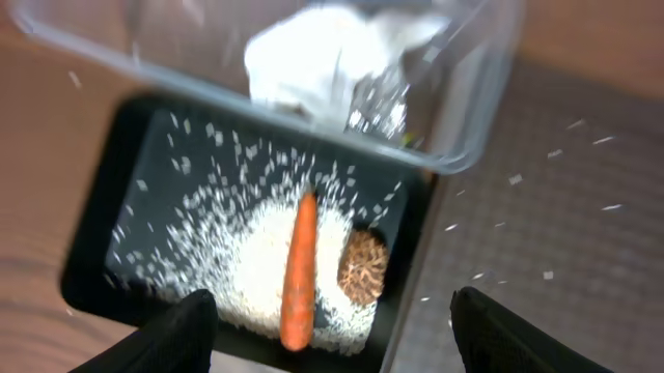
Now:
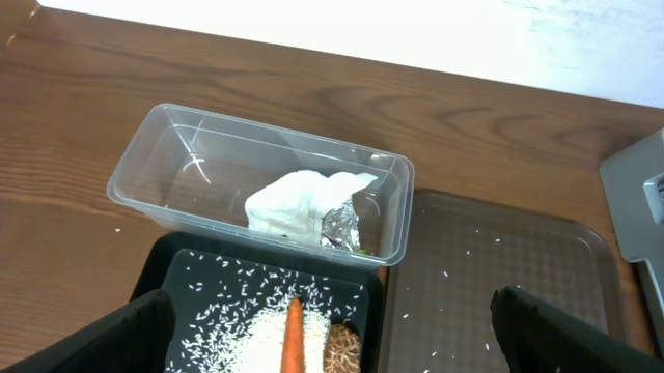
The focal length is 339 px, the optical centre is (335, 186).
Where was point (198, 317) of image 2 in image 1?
[186, 201]
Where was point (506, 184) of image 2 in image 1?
[643, 55]
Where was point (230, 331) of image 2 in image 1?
[226, 222]
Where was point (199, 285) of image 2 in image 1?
[185, 160]
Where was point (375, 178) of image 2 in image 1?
[443, 26]
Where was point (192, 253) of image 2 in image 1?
[174, 116]
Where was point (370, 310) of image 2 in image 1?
[406, 216]
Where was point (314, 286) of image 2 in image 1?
[336, 176]
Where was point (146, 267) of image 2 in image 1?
[108, 135]
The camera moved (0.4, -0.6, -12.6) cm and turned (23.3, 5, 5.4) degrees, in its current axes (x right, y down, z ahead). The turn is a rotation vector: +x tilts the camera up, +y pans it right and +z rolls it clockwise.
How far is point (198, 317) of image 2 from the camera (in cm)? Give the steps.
Match in image 1: (186, 201)
Lens distortion: small
With the camera's turn undone = (186, 201) rotated by (-23.3, -5, -5.4) degrees = (137, 374)
Parallax in x = 137 − 198 = -61 px
Pixels from centre = 137 − 335 = -198 px
Depth = (focal length × move right − pixels from centre × move ahead) / parallax = (339 × 0.4 − (-198) × (-12.6)) / (-61) = (135.6 − 2494.8) / (-61) = -2359.2 / (-61) = 38.7 cm
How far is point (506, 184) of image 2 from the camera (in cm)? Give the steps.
Match in image 1: (643, 55)
Lens distortion: small
With the camera's turn undone = (643, 55) rotated by (-23.3, -5, -5.4) degrees = (567, 180)
Parallax in x = 567 − 506 = 61 px
Pixels from centre = 567 − 335 = 232 px
Depth = (focal length × move right − pixels from centre × move ahead) / parallax = (339 × 0.4 − 232 × (-12.6)) / 61 = (135.6 − (-2923.2)) / 61 = 3058.8 / 61 = 50.1 cm
